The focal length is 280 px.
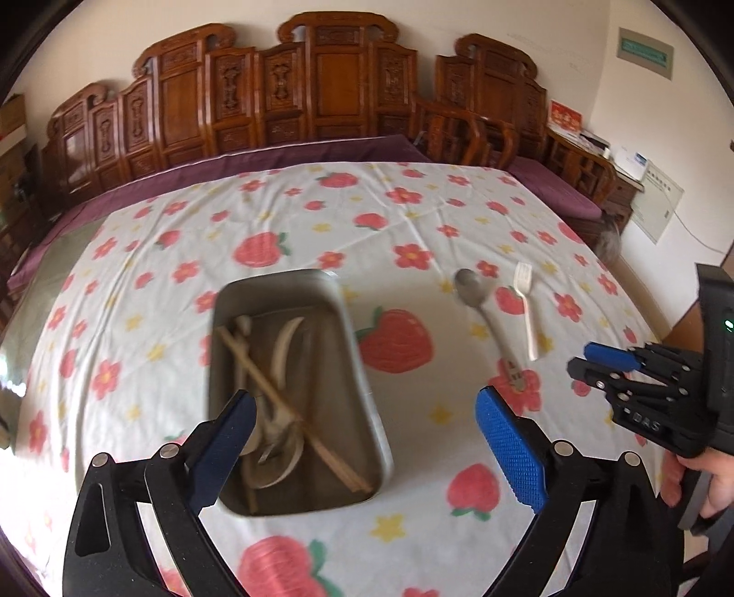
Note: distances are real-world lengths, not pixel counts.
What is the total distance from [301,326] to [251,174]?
17.71 inches

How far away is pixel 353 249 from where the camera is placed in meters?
0.376

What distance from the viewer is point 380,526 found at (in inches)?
6.79

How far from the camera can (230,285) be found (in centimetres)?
24.9

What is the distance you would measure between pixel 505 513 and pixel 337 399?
0.186m

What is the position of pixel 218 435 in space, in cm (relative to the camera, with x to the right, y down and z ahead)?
(-4.9, 4.1, 7.8)

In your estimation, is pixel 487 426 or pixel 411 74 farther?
pixel 411 74

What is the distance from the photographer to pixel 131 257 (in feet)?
1.161

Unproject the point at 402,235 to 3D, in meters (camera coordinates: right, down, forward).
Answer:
(0.052, -0.113, 0.403)

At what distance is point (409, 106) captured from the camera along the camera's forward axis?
1.004m

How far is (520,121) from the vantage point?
1088mm

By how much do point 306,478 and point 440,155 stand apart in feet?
3.370

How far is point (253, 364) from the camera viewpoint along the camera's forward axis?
0.824 ft

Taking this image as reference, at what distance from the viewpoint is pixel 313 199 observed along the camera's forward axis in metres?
0.464

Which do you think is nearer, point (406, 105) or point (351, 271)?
point (351, 271)

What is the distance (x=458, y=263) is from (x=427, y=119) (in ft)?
2.982

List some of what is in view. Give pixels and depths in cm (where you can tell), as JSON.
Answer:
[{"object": "wooden chair", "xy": [464, 133]}, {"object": "white plastic fork", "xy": [526, 312], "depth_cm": 31.7}, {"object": "metal spoon", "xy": [482, 312], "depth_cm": 31.7}, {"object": "metal tray", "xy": [358, 368], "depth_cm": 20.7}]

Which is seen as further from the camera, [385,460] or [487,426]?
[385,460]
